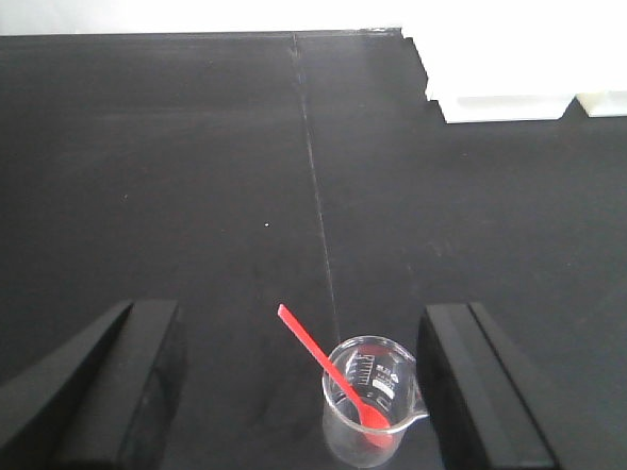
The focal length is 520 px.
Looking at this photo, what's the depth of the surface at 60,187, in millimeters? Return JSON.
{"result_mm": 497}
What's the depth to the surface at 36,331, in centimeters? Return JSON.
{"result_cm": 40.2}
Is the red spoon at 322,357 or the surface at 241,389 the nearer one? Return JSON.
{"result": "red spoon at 322,357"}
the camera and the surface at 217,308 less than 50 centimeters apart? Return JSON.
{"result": true}
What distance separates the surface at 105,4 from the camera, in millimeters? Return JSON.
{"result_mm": 646}
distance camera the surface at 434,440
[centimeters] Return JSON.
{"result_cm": 36.5}
